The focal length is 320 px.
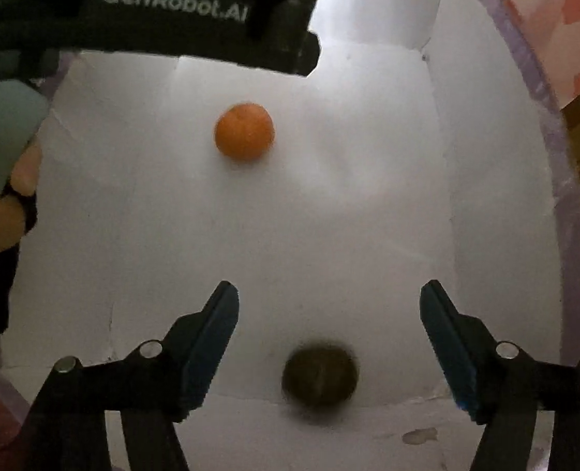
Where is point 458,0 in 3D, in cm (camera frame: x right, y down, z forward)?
(10.9, -15.8, 14.8)

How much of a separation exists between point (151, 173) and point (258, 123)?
0.307 ft

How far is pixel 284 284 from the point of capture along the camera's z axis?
0.20 metres

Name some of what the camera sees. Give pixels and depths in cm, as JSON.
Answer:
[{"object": "brown round fruit", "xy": [320, 376], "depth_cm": 15.4}]

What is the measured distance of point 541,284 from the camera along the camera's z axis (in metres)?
0.09

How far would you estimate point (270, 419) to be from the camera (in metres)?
0.16

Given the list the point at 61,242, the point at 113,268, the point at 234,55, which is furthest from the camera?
the point at 113,268

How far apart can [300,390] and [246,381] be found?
43 mm

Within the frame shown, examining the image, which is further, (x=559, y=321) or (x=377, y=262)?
(x=377, y=262)

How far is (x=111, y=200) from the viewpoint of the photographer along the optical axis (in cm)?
20.1

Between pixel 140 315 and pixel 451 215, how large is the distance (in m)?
0.22

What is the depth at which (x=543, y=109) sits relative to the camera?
0.09 m

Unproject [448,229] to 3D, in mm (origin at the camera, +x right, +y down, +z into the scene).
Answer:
(104, -2, 191)

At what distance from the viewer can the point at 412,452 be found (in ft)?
0.38

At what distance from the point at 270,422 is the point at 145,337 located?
9.9 cm

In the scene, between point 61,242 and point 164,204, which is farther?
point 164,204

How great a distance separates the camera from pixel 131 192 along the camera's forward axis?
0.22 m

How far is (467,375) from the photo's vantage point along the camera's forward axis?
6.7cm
